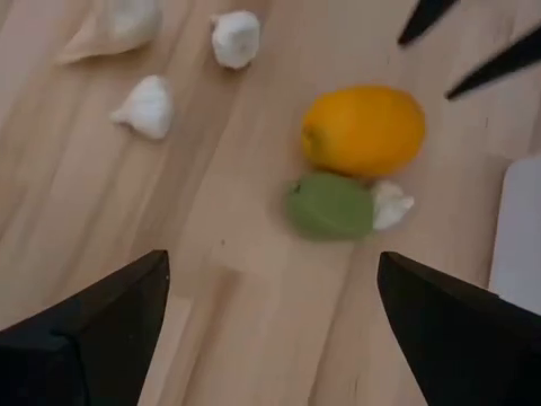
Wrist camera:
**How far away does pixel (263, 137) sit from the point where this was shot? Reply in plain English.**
Relative to the camera, pixel (263, 137) sits at a depth of 0.246 metres.

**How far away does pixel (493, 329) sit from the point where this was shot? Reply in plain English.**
Relative to the camera, pixel (493, 329) sits at a depth of 0.068 metres.

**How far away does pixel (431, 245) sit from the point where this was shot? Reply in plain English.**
Relative to the camera, pixel (431, 245) sits at a depth of 0.278 metres.

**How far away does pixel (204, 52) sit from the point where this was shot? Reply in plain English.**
Relative to the camera, pixel (204, 52) sits at a depth of 0.240 metres.

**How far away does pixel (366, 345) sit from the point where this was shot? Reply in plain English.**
Relative to the camera, pixel (366, 345) sits at a depth of 0.252 metres.

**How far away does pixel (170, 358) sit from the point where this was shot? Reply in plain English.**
Relative to the camera, pixel (170, 358) sits at a depth of 0.211 metres.

